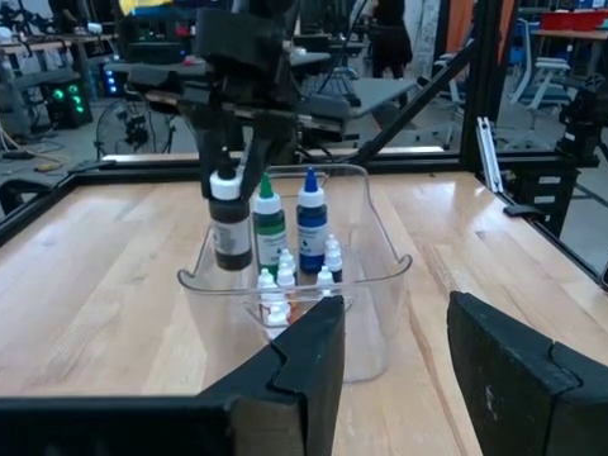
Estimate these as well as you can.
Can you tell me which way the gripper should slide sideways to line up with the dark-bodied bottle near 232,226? left
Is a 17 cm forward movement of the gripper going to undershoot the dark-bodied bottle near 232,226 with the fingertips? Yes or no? yes
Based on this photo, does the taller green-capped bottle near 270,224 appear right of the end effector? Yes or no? no
